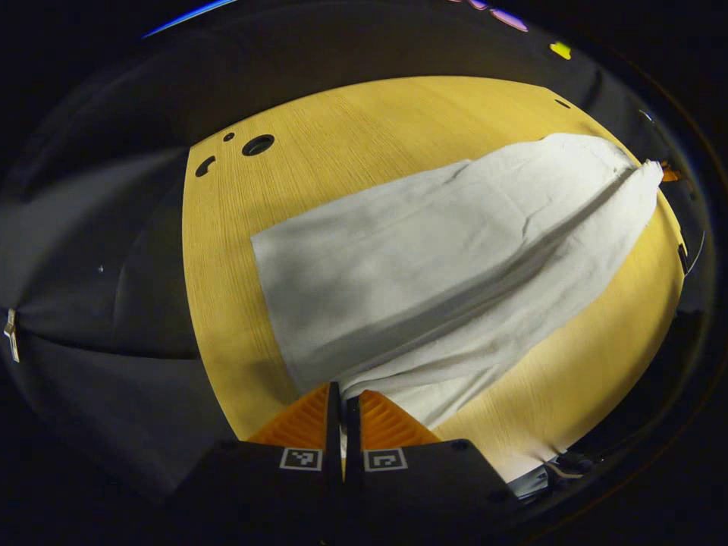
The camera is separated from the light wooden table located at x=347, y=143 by 0.280 m.
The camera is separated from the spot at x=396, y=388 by 0.149 m.
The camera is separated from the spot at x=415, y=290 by 0.201 m.
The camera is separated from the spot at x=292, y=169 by 0.270 m.
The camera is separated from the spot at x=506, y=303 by 0.172 m.
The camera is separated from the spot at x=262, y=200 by 0.255 m.
